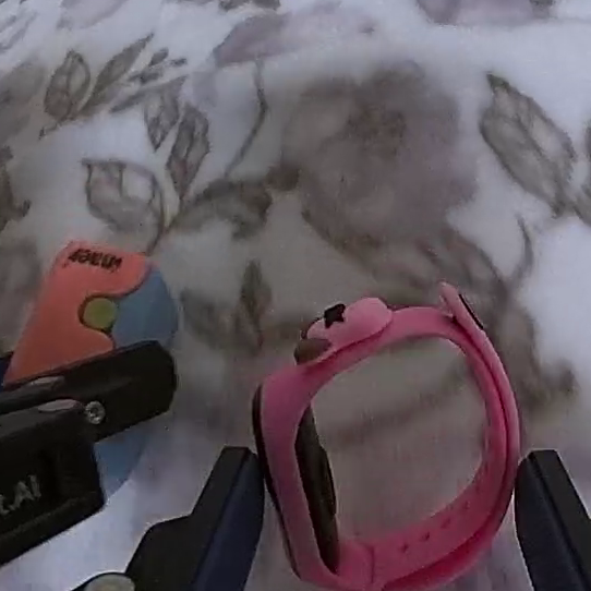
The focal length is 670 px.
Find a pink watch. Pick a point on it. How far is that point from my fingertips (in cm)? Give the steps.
Where the fingertips would meet: pixel (386, 472), depth ≈ 12.9 cm
Pink watch: pixel (426, 555), depth ≈ 12.2 cm
Ahead = object depth - fingertip depth = 12.2 - 12.9 = -0.7 cm
Right of the fingertips ≈ 0.8 cm
Down from the fingertips ≈ 1.5 cm
Distance = √(ahead² + right² + down²) = √((-0.7)² + 0.8² + 1.5²) = 1.8 cm
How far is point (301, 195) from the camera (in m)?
0.210
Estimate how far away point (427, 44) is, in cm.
22.6
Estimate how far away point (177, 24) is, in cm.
27.6
